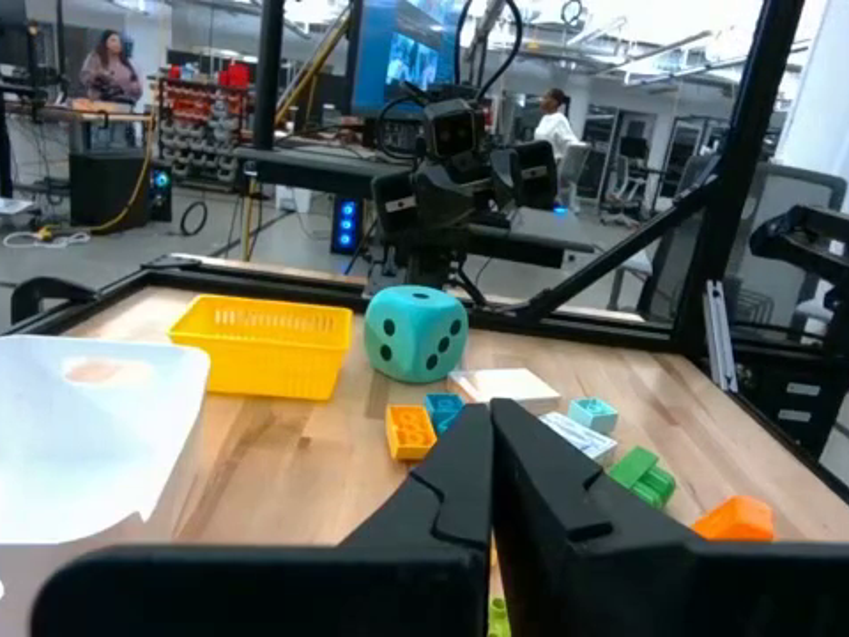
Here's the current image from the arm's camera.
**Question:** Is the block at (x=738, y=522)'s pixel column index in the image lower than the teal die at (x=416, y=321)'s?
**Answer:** no

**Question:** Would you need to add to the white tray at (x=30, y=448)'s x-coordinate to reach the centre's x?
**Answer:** yes

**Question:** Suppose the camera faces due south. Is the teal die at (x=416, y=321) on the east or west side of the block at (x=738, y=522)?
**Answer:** east

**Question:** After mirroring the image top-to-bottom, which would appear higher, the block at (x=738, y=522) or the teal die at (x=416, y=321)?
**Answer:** the block

